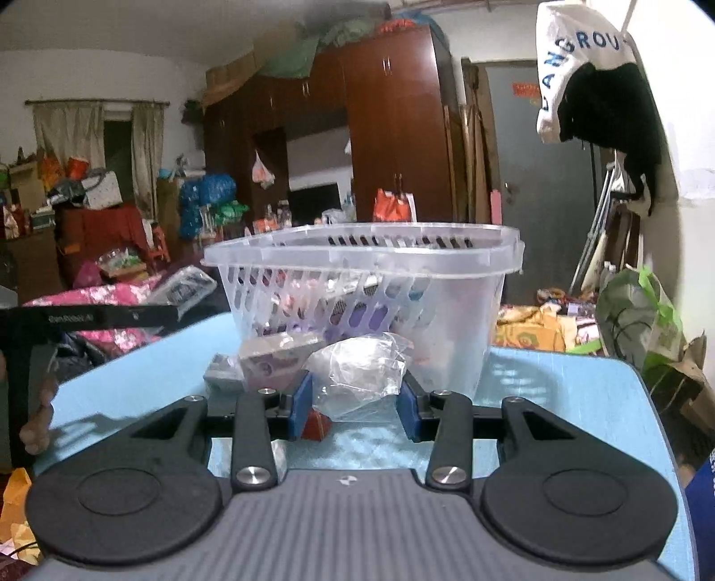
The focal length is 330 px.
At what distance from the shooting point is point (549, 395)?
0.798 feet

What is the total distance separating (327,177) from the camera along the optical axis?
10.581ft

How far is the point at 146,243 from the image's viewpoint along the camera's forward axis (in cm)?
293.7

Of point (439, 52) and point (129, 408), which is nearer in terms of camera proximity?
point (129, 408)

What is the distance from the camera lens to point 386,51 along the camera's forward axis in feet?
6.83

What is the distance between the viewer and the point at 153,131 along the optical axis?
3.04 metres

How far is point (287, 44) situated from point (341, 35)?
2.122ft

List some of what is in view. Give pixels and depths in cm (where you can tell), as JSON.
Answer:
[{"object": "pink-purple box", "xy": [272, 363], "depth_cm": 22.1}, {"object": "crumpled clear plastic bag", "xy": [358, 372]}, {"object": "grey box", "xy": [222, 375], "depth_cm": 27.2}, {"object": "basket", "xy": [367, 250], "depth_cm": 20.8}, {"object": "small red packet", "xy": [317, 427], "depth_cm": 22.0}, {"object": "table", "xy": [559, 379], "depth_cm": 26.3}]

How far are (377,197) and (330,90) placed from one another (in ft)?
3.45

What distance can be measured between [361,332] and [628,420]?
0.23m

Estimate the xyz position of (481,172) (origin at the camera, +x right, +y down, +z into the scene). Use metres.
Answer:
(1.012, -1.001, 2.385)

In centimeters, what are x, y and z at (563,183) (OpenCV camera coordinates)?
(157.1, -86.4, 204.7)

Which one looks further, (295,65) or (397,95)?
(295,65)

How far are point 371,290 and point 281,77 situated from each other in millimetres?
3206

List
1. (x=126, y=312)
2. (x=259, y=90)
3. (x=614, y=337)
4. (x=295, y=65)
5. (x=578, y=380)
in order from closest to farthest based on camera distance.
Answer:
(x=126, y=312), (x=578, y=380), (x=614, y=337), (x=295, y=65), (x=259, y=90)

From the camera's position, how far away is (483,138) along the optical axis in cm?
235.4

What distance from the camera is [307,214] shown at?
3129 mm

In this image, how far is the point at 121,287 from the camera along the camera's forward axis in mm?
1458
